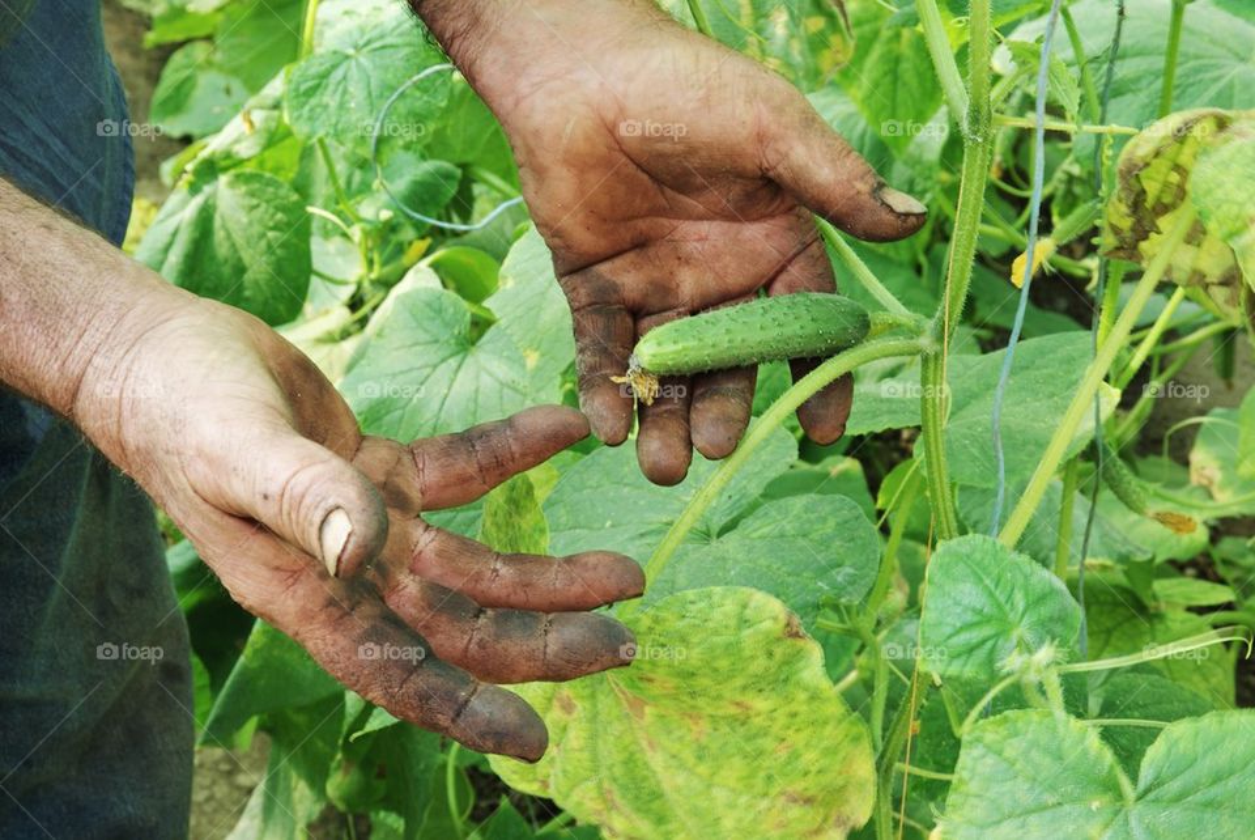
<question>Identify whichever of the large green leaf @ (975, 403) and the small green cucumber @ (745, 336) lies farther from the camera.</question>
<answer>The large green leaf</answer>
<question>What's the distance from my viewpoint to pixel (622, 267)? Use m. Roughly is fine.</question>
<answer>About 0.85 m</answer>
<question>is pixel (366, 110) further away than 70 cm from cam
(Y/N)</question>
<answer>Y</answer>
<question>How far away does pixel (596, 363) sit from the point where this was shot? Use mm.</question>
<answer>About 820 mm</answer>
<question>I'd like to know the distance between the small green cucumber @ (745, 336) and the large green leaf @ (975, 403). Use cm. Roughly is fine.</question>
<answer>About 19 cm</answer>
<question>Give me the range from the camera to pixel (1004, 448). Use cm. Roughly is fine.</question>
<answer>About 88 cm</answer>
